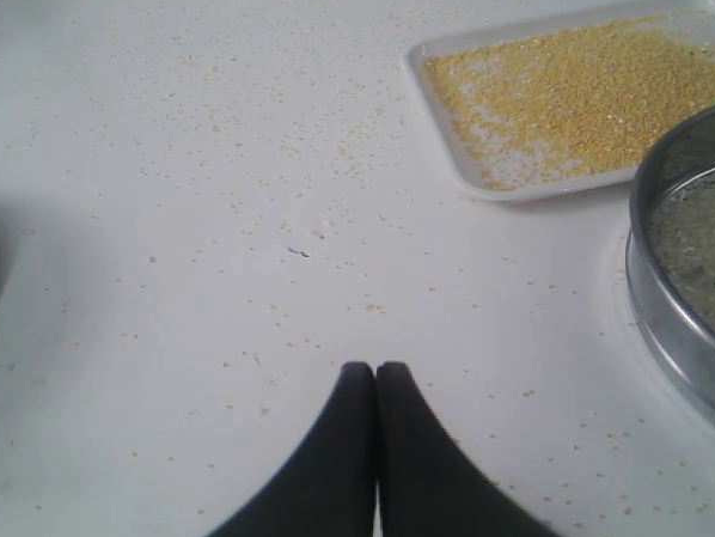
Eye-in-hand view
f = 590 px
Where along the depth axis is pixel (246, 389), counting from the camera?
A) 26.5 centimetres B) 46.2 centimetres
A)
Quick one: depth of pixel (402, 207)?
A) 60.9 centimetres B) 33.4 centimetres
B)
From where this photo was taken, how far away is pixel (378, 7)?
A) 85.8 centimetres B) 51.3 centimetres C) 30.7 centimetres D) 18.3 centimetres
B)
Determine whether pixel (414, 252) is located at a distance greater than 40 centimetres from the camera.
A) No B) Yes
A)
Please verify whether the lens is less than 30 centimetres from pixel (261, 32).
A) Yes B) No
B)
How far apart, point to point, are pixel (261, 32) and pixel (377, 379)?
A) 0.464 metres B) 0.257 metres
A)
